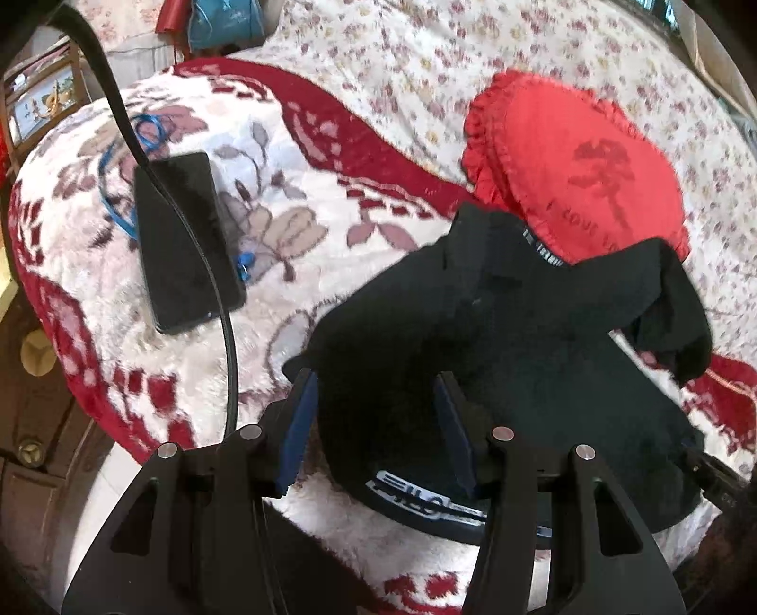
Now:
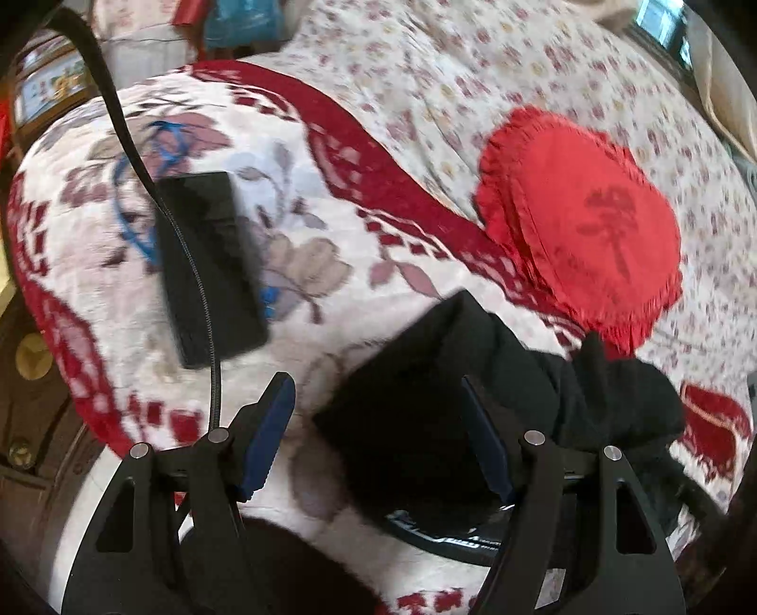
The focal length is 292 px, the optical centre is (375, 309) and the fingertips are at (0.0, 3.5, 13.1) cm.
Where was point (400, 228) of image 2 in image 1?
[382, 193]
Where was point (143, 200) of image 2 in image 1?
[126, 185]
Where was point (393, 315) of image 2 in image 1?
[370, 271]
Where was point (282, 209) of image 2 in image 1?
[261, 183]
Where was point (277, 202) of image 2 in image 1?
[255, 176]
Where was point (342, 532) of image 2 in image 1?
[314, 500]
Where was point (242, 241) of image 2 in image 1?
[221, 213]
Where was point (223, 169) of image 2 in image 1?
[201, 150]
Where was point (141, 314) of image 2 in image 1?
[124, 288]
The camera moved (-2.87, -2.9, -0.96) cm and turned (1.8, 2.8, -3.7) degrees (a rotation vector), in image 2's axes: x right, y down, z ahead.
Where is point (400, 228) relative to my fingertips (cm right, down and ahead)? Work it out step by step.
In image 1: (382, 193)
Lens distortion: small
Corrected for the turn = (382, 193) rotated by (-1.8, -2.8, 3.7) degrees = (375, 204)
Disparity in x = 375 - 400 = -25 px
Pixels from centre = 375 - 375 = 0 px
Depth = (focal length × move right - pixels from centre × move ahead) / disparity = (292 × (-2.87) - 0 × (-0.96)) / (-25) = (-838.04 - 0) / (-25) = -838.04 / (-25) = 33.5 cm
Right of the camera ≈ 2.9 cm
Down from the camera ≈ -9.7 cm
From the fingertips = (right, down, depth) - fingertips = (2.9, -9.7, 33.5) - (0.0, 3.5, 13.1) = (2.9, -13.2, 20.4) cm
If I closed now, would that point be between the fingertips? no
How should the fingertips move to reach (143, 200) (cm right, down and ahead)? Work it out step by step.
In image 1: (126, 185)
Lens distortion: too large to triangulate
Depth by eye ≈ 17.1 cm
Right of the camera ≈ -19.1 cm
Down from the camera ≈ -9.0 cm
From the fingertips = (right, down, depth) - fingertips = (-19.1, -9.0, 17.1) - (0.0, 3.5, 13.1) = (-19.1, -12.5, 4.0) cm
If I closed now, would that point be between the fingertips? no
